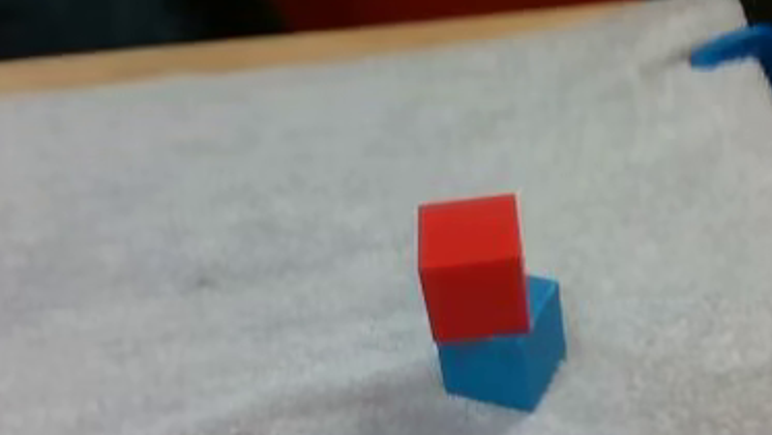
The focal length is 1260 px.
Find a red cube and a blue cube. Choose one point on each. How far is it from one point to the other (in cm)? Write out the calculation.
Red cube: pixel (472, 262), depth ≈ 46.6 cm
Blue cube: pixel (503, 371), depth ≈ 49.9 cm
Difference across the image ≈ 4.5 cm
Depth difference = 49.9 - 46.6 = 3.3 cm
Total distance = √(difference across the image² + depth difference²) = √(4.5² + 3.3²) = 5.6 cm
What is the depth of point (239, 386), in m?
0.532
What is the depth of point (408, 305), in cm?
56.3
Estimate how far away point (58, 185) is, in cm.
66.0
